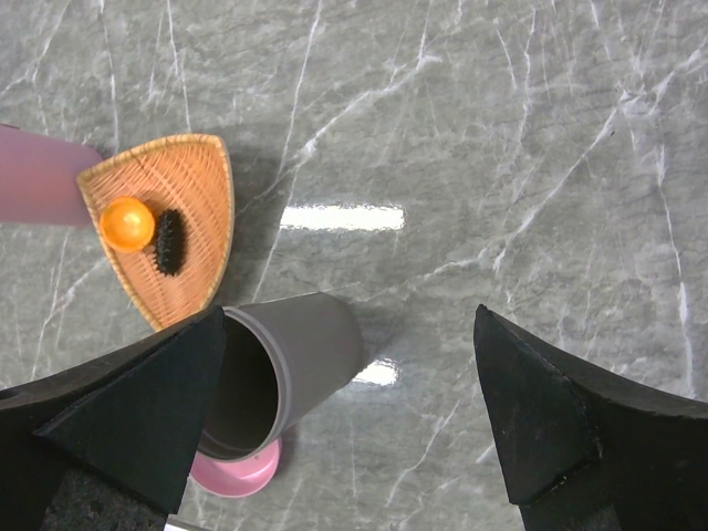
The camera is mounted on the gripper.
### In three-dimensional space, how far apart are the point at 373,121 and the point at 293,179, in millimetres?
approx. 101 millimetres

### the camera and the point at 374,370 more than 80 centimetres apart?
no

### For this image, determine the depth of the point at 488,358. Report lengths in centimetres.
approx. 13.1 centimetres

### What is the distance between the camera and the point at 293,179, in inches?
approx. 17.7 inches

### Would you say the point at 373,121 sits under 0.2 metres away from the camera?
no

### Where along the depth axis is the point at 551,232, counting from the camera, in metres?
approx. 0.371 metres

